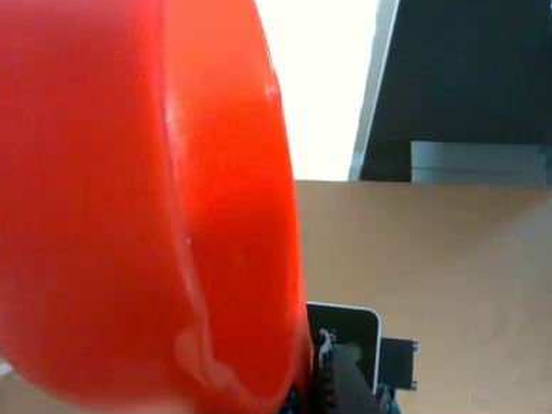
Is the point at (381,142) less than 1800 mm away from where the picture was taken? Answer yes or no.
yes

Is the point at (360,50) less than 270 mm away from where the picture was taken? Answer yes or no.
no

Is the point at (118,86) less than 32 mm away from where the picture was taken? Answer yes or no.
no

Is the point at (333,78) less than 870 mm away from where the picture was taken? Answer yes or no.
yes

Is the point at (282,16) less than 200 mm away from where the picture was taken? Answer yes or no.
no

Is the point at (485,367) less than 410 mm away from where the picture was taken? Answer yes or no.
no

